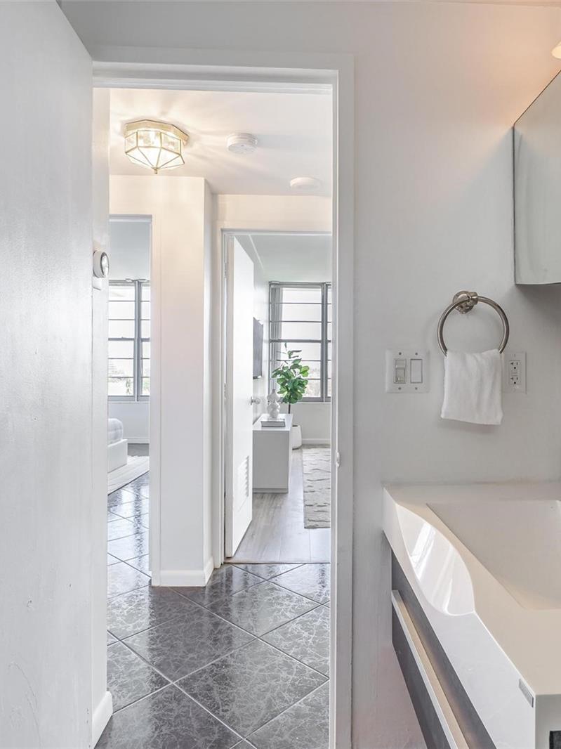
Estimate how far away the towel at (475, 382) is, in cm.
133.5
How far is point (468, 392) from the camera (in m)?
1.31
